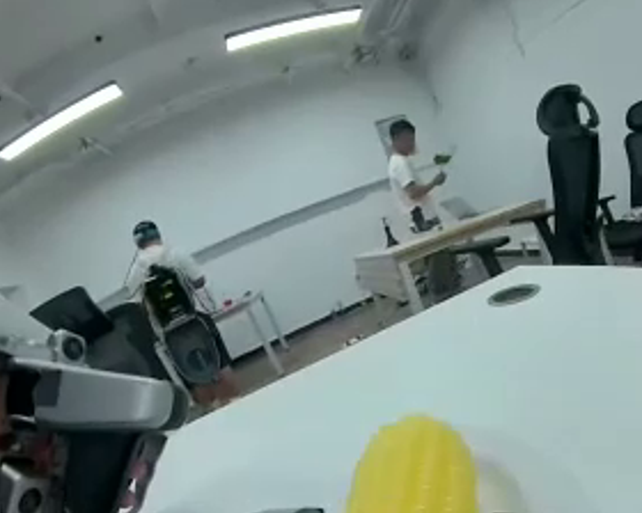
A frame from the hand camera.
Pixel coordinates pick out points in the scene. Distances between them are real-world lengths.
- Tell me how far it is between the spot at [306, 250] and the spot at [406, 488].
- 4.42 m
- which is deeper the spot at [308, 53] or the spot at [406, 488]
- The spot at [308, 53]
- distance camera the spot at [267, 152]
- 4.47 m
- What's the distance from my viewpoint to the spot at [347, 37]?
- 4.19 m
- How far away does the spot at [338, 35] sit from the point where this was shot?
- 4.09 m
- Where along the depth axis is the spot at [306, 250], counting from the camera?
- 4.50 m
